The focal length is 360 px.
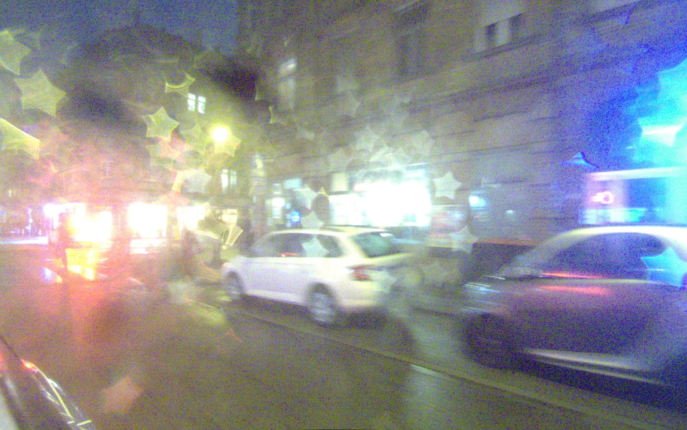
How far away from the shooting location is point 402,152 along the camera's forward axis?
9928 millimetres

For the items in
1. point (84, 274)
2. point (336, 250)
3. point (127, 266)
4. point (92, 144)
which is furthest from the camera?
point (92, 144)

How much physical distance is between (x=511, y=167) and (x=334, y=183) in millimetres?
5479

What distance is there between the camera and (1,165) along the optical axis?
66200 mm

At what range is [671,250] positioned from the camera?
3.49 m

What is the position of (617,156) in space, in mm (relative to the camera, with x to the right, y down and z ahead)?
(5392, -1072, 6889)

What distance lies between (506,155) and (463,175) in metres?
1.04

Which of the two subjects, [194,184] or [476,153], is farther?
[194,184]

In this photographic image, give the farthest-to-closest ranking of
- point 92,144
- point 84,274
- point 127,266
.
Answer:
point 92,144 → point 127,266 → point 84,274

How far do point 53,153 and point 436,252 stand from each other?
4730cm

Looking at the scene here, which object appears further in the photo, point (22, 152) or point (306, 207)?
point (22, 152)

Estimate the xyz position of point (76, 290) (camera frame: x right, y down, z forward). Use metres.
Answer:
(-5.96, 1.71, 8.14)

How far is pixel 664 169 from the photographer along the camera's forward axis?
644cm

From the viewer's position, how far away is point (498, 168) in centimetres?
822

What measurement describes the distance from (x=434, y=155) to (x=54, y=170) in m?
46.6

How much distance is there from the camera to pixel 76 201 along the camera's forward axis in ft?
108

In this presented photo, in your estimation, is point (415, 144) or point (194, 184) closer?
point (415, 144)

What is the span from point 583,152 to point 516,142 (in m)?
1.33

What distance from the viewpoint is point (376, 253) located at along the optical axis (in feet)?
16.9

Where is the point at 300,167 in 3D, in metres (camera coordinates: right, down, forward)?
(-1.33, -1.60, 12.57)

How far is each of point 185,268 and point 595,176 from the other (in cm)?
1135

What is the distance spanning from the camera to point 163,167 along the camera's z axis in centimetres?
3293

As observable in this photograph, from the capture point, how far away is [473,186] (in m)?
8.53
